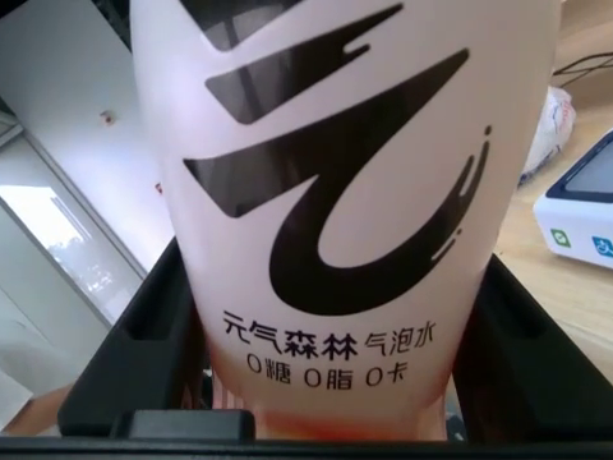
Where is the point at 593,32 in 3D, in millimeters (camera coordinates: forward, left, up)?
(731, -493, 340)

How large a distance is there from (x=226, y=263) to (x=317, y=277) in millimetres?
15

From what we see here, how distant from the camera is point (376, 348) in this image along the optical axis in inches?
2.90

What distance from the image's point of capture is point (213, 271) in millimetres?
71

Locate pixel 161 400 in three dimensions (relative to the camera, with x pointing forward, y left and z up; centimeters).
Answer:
(6.7, 2.4, -2.8)

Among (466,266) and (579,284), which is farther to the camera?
(579,284)

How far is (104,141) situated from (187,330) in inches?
132.28

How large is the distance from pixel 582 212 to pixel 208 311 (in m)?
0.346

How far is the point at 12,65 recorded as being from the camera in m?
2.893

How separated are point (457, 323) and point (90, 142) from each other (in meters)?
3.441

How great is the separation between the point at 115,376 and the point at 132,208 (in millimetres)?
3435

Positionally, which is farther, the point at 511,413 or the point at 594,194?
the point at 594,194

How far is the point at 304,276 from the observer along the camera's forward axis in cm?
6.6

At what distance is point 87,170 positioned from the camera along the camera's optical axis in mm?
3116

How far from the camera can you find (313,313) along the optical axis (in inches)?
2.73

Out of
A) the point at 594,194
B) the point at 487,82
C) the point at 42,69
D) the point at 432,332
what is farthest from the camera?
the point at 42,69

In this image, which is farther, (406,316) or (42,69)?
(42,69)

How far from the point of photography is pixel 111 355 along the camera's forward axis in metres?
0.074

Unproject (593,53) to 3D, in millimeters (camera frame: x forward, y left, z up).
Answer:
(746, -503, 311)

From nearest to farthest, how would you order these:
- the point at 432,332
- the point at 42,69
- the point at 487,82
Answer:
the point at 487,82, the point at 432,332, the point at 42,69

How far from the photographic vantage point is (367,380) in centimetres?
7.7

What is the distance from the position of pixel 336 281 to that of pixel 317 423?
0.115 ft

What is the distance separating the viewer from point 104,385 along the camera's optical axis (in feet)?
0.226
